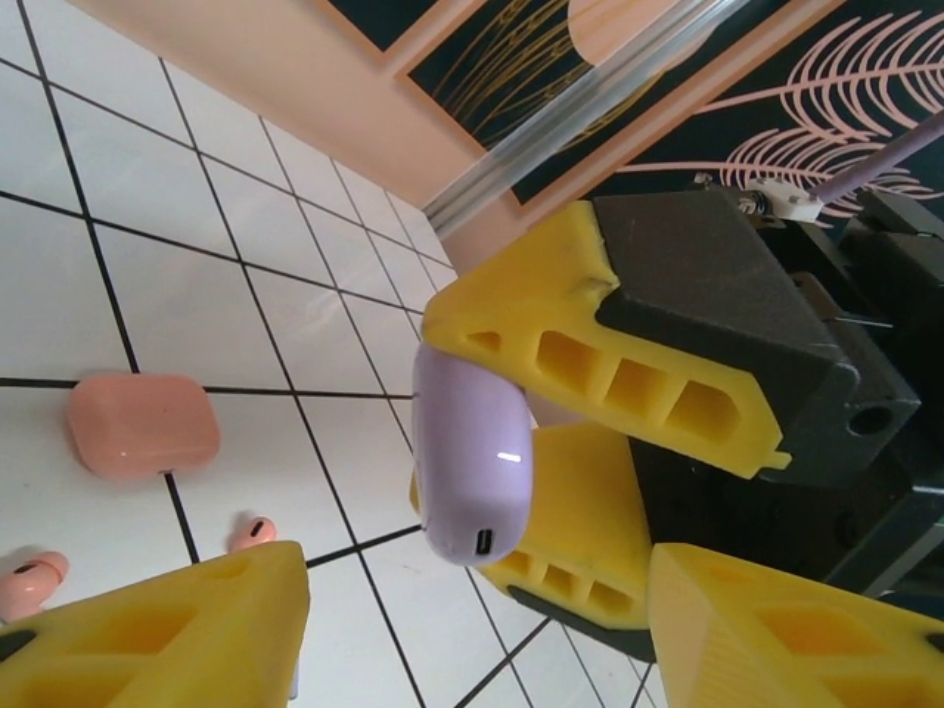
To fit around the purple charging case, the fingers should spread 2.1 cm.
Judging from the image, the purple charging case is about 3.7 cm long.
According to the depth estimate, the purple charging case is 10.3 cm from the camera.
